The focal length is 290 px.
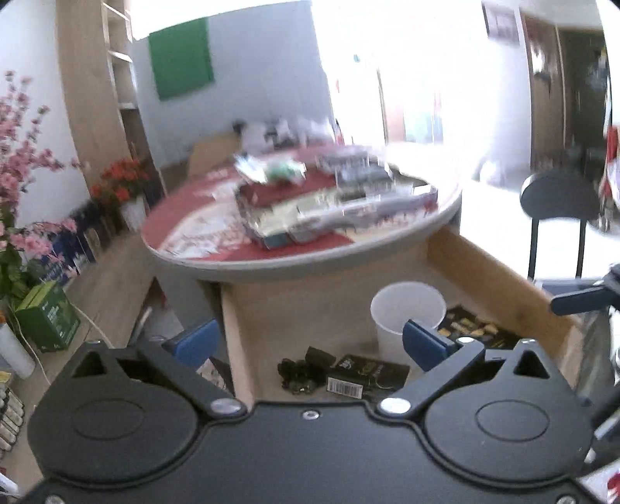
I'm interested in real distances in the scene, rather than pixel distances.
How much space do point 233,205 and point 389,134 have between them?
164.47 inches

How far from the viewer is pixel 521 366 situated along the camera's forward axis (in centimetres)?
6.7

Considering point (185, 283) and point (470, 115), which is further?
point (470, 115)

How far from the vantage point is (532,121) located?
2264 millimetres

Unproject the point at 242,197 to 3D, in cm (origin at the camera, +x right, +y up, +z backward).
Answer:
(-8.8, 7.2, -36.5)

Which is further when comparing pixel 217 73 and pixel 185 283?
pixel 217 73

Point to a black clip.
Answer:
[300,372]

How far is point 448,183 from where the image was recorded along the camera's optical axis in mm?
324

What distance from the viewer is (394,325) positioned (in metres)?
0.269

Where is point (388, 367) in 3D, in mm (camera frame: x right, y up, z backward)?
(70, -102, -236)

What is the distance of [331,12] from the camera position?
3018 millimetres

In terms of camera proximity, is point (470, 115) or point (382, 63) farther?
point (382, 63)

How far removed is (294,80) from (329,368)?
1784 millimetres

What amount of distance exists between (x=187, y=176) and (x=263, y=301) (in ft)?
5.592

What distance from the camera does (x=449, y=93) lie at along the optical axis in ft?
7.551

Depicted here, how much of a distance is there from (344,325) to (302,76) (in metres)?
1.731

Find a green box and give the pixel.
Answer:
(47, 316)

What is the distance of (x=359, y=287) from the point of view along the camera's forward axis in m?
0.362

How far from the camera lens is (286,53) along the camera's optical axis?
1.484 m

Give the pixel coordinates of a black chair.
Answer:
[558, 202]
